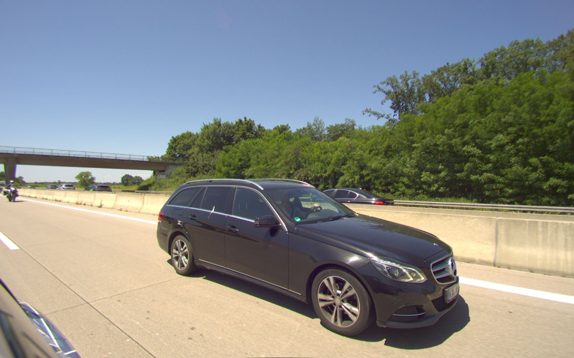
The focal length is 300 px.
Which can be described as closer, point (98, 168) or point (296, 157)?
point (296, 157)

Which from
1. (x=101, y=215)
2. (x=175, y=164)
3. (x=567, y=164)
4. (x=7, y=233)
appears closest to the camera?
(x=7, y=233)

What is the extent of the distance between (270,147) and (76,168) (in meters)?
40.0

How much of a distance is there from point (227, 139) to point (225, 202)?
58.6m

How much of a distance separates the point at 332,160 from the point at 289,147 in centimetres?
1042

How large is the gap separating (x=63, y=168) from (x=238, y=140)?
3341 centimetres

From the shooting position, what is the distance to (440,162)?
27007mm

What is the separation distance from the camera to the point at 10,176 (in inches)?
1965

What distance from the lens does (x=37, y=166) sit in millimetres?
53876

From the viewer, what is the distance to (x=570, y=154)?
20.5 metres

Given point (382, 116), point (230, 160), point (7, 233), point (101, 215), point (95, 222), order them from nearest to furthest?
point (7, 233)
point (95, 222)
point (101, 215)
point (230, 160)
point (382, 116)

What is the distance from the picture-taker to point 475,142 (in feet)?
80.5

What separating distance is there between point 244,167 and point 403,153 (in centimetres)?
2619

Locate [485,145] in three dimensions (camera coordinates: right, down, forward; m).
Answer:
(16.35, -2.55, 23.98)

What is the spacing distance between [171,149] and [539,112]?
72.2 meters

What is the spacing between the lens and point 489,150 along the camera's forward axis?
2432 cm

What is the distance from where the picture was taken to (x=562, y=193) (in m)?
21.5

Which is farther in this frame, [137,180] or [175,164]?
[175,164]

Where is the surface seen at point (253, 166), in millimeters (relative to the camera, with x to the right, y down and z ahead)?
(-4080, -1610, 42467)

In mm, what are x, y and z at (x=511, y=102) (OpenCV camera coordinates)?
(17644, -5660, 22999)

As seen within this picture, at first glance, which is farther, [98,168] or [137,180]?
[98,168]

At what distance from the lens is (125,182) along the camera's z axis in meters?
6.66

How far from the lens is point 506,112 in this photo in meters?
25.0
